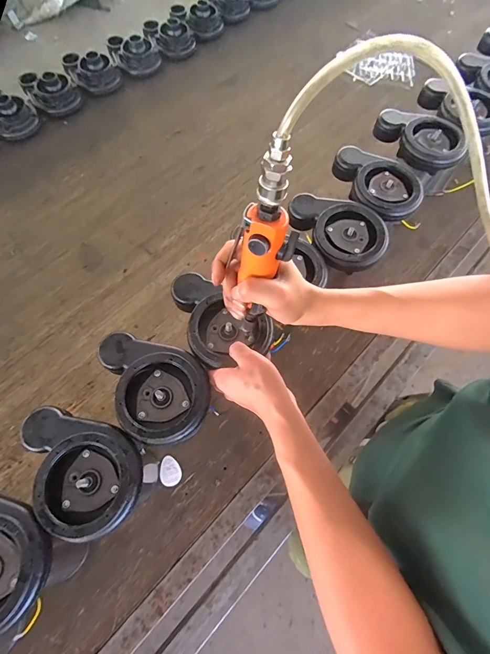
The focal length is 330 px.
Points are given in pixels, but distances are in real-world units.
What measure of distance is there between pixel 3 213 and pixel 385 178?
825 mm

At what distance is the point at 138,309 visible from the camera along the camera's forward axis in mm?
674

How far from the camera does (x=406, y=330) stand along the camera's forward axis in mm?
362

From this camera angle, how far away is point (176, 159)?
2.753 feet

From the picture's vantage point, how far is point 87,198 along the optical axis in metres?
0.795

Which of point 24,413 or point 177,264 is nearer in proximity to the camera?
point 24,413

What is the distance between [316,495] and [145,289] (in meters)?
0.527

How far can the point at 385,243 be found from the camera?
517mm

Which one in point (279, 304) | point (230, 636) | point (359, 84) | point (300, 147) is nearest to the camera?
point (279, 304)

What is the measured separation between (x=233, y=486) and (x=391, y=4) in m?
1.719

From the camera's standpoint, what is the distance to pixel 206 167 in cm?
81.2

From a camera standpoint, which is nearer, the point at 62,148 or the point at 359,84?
the point at 62,148

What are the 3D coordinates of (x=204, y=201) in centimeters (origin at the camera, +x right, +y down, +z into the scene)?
(-9.6, -30.1, 79.3)

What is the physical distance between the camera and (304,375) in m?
0.626

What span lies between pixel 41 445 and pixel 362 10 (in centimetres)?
159.3

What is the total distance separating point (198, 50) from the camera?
102.5 cm

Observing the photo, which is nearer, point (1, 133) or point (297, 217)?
point (297, 217)

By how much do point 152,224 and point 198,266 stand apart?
0.162m

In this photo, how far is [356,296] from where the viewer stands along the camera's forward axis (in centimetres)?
35.4

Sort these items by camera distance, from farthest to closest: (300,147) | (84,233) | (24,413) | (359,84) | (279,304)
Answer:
(359,84)
(300,147)
(84,233)
(24,413)
(279,304)

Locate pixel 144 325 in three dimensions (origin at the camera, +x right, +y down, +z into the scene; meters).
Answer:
(-0.202, -0.004, 0.663)

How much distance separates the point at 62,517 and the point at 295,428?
291mm

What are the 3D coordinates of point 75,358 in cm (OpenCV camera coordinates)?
(-32.5, 6.1, 63.6)
